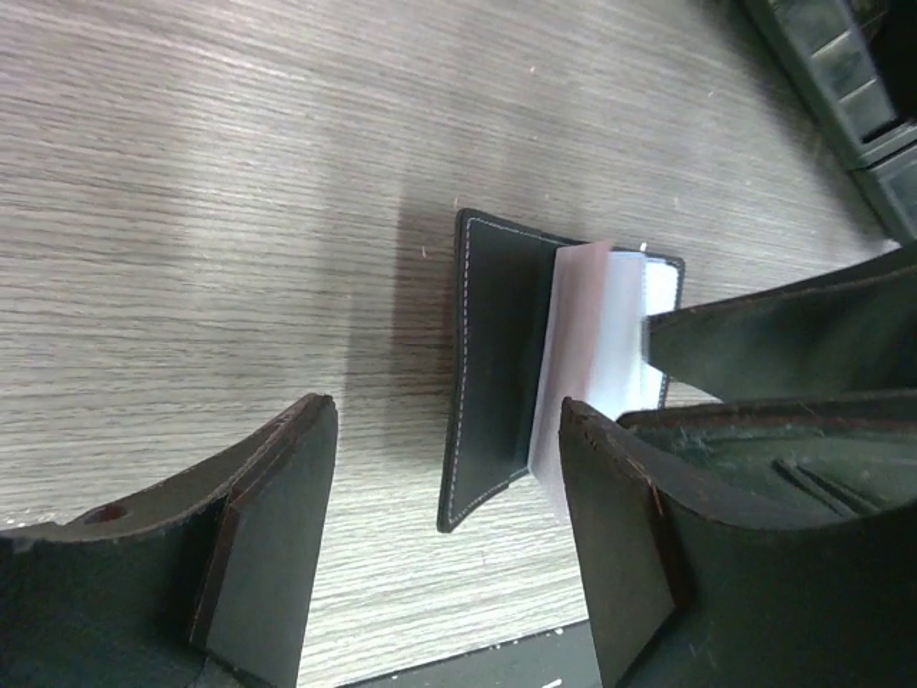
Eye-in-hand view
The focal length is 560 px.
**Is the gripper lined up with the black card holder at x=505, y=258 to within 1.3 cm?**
no

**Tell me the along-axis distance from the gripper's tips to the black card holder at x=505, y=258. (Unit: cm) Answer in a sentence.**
Along the tool axis, the black card holder at x=505, y=258 sits beyond the tool tip by 7.9 cm.

